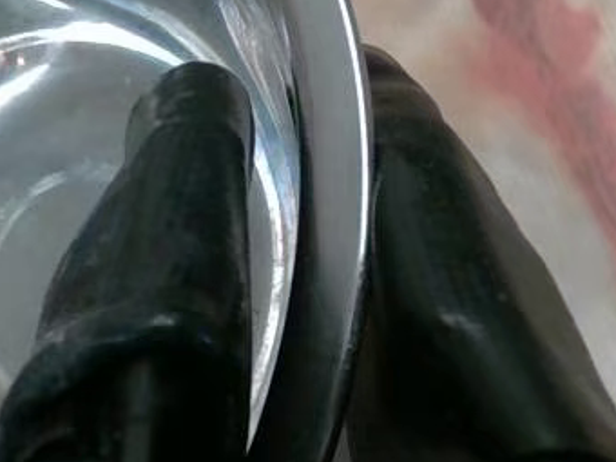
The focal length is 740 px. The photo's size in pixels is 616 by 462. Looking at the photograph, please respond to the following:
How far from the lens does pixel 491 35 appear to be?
13.4 cm

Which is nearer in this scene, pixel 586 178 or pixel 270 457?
pixel 270 457

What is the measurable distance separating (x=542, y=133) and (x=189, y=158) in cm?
7.8

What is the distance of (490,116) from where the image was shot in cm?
12.8

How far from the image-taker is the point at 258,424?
6.5 centimetres

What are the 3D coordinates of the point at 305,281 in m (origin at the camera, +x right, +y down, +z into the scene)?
(0.000, 0.004, 0.065)

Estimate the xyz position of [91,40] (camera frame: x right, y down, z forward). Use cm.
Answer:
(-4.2, -3.7, 13.6)

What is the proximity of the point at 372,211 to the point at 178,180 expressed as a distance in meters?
0.02

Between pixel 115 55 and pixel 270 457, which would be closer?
pixel 270 457

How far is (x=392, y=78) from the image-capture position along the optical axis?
80 mm

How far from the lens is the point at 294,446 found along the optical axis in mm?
64

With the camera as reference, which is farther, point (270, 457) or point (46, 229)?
point (46, 229)

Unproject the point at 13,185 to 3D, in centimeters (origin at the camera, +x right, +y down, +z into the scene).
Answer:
(-5.8, -0.9, 14.0)

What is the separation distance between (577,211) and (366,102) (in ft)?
0.21

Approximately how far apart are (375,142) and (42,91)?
94 millimetres

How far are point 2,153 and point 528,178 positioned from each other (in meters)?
0.10

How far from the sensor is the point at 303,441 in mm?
63

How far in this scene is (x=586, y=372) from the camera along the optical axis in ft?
0.21

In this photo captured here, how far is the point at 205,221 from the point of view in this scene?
2.34 inches

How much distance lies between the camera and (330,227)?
0.07 meters

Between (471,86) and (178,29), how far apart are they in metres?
0.05
